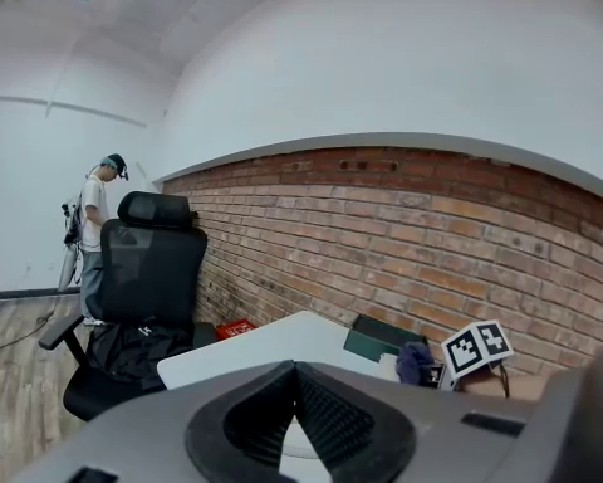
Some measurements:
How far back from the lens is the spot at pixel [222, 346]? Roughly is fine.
Estimated at 17 in.
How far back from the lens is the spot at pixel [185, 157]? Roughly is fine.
Estimated at 55 in.
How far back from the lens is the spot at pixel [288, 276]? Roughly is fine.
Estimated at 34 in.
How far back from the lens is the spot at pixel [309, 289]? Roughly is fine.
Estimated at 32 in.
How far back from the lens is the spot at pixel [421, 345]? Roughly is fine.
Estimated at 13 in.
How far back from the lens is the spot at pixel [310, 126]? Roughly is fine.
Estimated at 27 in.
